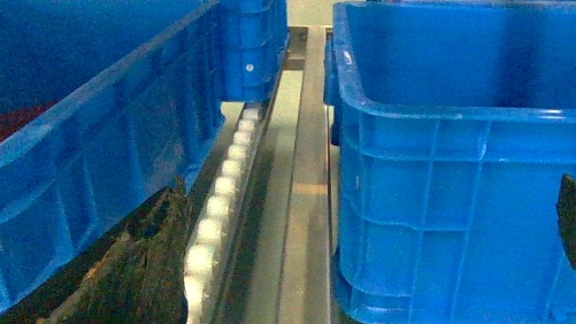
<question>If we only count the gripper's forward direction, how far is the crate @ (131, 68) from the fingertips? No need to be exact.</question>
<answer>223 millimeters</answer>
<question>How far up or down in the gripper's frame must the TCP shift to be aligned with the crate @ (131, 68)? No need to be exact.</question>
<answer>down by 77 millimeters</answer>
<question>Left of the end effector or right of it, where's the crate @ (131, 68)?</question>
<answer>left</answer>
